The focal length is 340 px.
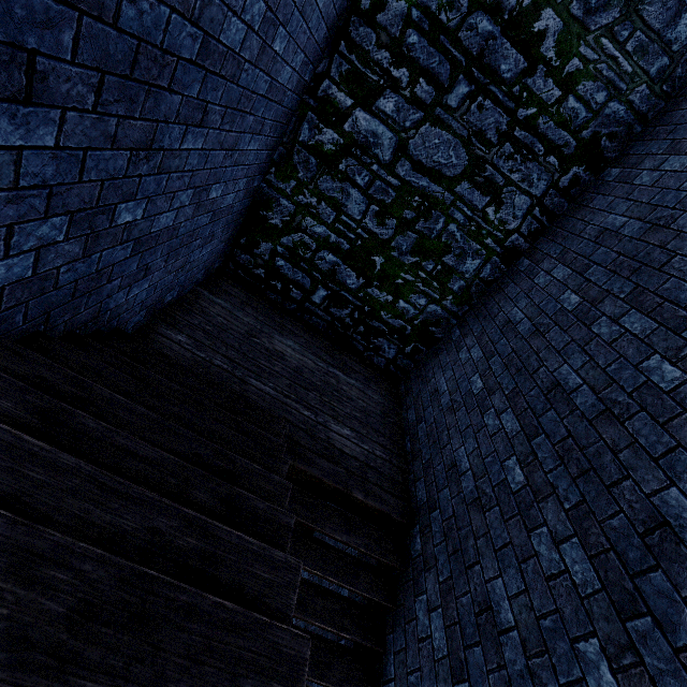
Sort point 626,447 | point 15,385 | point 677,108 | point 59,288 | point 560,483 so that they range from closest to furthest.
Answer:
point 15,385 → point 59,288 → point 626,447 → point 560,483 → point 677,108

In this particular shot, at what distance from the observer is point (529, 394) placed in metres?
3.76

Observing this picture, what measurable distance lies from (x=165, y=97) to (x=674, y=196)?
4.69 m

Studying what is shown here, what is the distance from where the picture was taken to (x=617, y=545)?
234 centimetres

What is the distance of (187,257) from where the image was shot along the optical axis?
4.16 meters

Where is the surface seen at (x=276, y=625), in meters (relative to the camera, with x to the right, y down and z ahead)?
(-0.22, 0.94, 1.15)

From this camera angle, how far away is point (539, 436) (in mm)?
3359

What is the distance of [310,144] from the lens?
500 centimetres

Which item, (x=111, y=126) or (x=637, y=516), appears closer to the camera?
(x=111, y=126)

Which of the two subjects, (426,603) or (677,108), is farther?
(677,108)

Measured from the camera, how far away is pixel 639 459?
8.24 ft

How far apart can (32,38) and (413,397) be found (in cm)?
570

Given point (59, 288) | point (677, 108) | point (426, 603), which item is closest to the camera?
point (59, 288)

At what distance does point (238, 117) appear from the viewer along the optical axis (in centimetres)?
322

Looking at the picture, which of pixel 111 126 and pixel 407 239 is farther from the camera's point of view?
pixel 407 239

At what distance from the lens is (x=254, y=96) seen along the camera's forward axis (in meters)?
3.28

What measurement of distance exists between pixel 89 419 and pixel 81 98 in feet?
4.90

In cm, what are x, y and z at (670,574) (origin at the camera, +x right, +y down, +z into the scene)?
(195, 138, 205)

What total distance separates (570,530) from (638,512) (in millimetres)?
496

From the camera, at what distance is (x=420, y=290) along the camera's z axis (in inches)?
233

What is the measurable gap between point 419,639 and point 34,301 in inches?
166

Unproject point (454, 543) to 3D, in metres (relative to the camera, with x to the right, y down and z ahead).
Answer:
(1.15, 2.06, 3.54)

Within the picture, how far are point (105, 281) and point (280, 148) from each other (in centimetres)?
348
